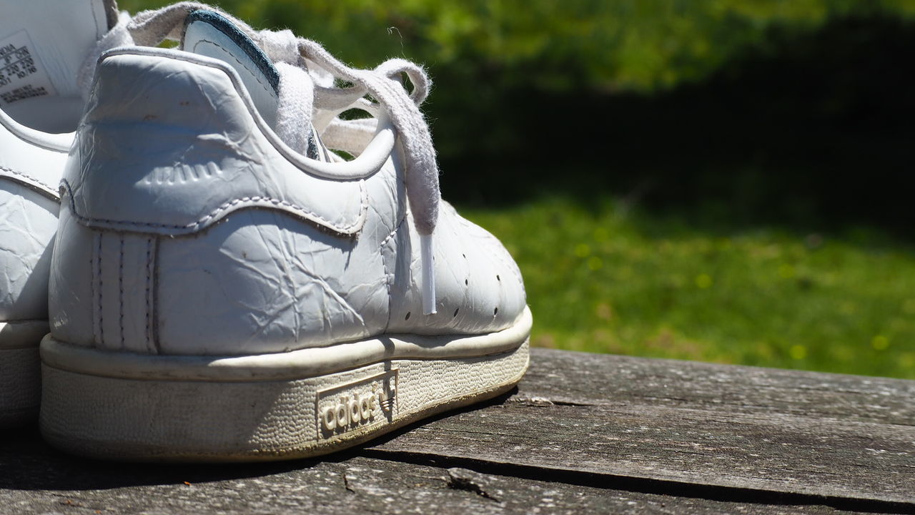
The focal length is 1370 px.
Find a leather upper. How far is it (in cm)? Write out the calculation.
Location: (244, 229)
Opposite edges: (65, 182), (522, 306)
Apparent size = sqrt((522 - 65)^2 + (306 - 182)^2) = 474 px
Real size ≈ 12.6 cm
Distance = focal length * real size / apparent size = 1370 * 12.6 / 474 = 36.4 cm
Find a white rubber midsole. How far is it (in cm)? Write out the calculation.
Location: (279, 359)
Opposite edges: (45, 363), (520, 345)
Apparent size = sqrt((520 - 45)^2 + (363 - 345)^2) = 475 px
Real size ≈ 12.9 cm
Distance = focal length * real size / apparent size = 1370 * 12.9 / 475 = 37.2 cm
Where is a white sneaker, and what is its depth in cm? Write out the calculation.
Location: (264, 257)
Opposite edges: (66, 176), (527, 363)
Apparent size = sqrt((527 - 66)^2 + (363 - 176)^2) = 497 px
Real size ≈ 13.5 cm
Distance = focal length * real size / apparent size = 1370 * 13.5 / 497 = 37.2 cm
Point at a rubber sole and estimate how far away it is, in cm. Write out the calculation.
Location: (260, 406)
Opposite edges: (40, 424), (523, 373)
Apparent size = sqrt((523 - 40)^2 + (424 - 373)^2) = 486 px
Real size ≈ 13.2 cm
Distance = focal length * real size / apparent size = 1370 * 13.2 / 486 = 37.2 cm
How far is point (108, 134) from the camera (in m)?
0.364
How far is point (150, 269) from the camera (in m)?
0.358
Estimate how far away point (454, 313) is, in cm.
43.9
